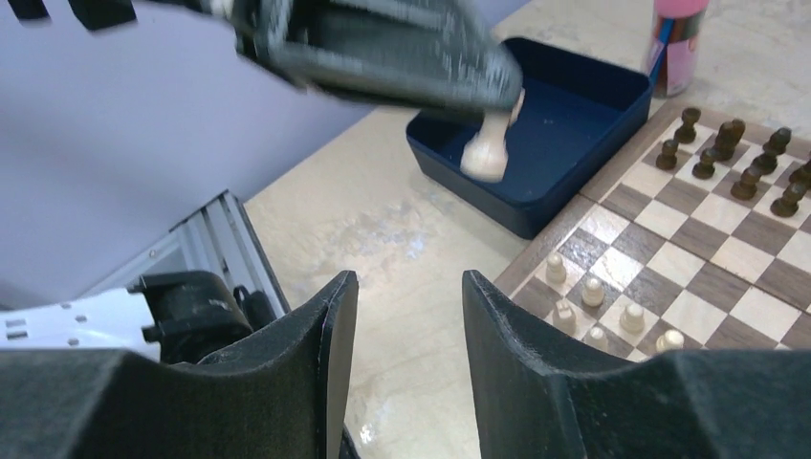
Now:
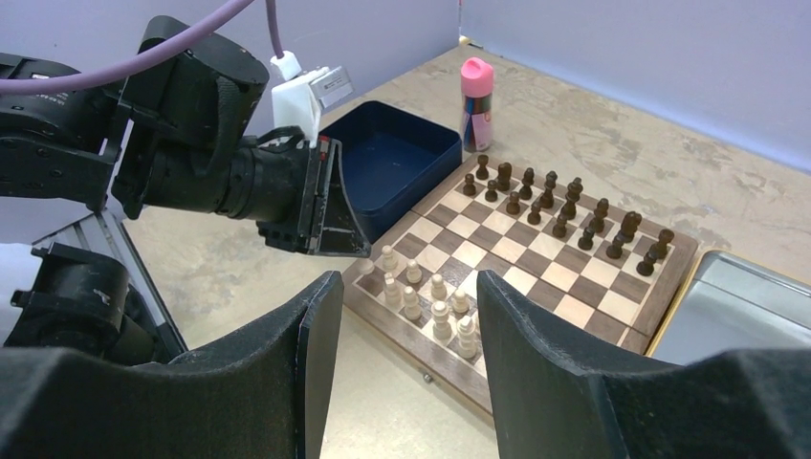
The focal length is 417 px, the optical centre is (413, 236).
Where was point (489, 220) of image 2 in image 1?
[702, 209]
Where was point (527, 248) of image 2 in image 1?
[775, 257]
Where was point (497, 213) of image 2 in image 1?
[716, 198]
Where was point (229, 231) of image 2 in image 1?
[349, 218]
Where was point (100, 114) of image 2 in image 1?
moved
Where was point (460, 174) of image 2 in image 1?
[648, 136]
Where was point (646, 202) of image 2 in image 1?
out of view
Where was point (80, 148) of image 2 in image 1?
moved
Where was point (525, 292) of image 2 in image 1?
[779, 333]
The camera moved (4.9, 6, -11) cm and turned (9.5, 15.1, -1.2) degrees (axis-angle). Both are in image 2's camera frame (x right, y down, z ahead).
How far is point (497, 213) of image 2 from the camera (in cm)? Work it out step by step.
In image 1: (716, 198)
Lens distortion: small
Corrected for the turn = (716, 198) rotated by (-9.5, -15.1, 1.2) degrees = (572, 273)
Shift in x = 572 - 497 = 75 px
Pixels from centre = 572 - 413 = 159 px
Depth = (focal length × move right - pixels from centre × move ahead) / shift = (417 × 4.9 - 159 × (-11)) / 75 = (2043.3 - (-1749)) / 75 = 3792.3 / 75 = 50.6 cm
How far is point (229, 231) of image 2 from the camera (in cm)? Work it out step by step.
In image 1: (349, 218)
Lens distortion: small
Corrected for the turn = (349, 218) rotated by (-9.5, -15.1, 1.2) degrees = (227, 286)
Shift in y = 286 - 231 = 55 px
Pixels from centre = 286 - 236 = 50 px
Depth = (focal length × move down - pixels from centre × move ahead) / shift = (417 × 6 - 50 × (-11)) / 55 = (2502 - (-550)) / 55 = 3052 / 55 = 55.5 cm
